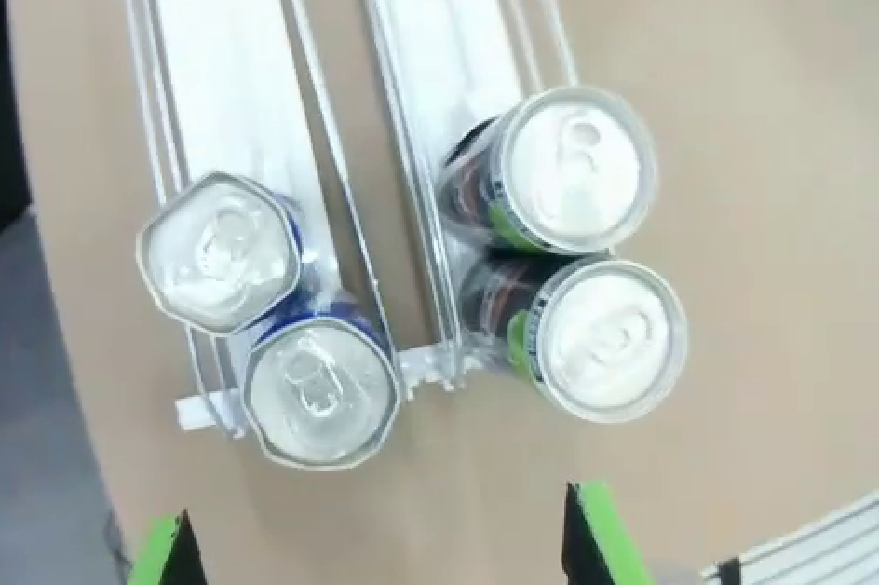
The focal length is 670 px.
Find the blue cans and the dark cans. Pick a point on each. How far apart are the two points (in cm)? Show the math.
Blue cans: pixel (317, 386), depth ≈ 21.3 cm
Dark cans: pixel (602, 334), depth ≈ 21.2 cm
Offset across the image ≈ 9.5 cm
Depth offset = 21.3 - 21.2 = 0.1 cm
Total distance = sqrt(offset across the image^2 + depth offset^2) = sqrt(9.5^2 + 0.1^2) = 9.5 cm
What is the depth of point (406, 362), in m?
0.353
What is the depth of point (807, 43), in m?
0.348
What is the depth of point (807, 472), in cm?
37.9
